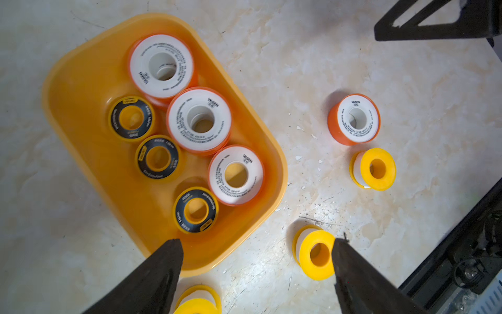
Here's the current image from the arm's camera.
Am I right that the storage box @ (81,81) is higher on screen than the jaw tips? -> Yes
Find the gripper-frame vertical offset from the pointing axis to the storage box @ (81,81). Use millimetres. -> Up 65 mm
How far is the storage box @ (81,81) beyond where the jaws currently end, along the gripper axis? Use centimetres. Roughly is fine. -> 14 cm
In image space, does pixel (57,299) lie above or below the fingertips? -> Below
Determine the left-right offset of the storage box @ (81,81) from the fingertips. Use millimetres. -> Left 185 mm
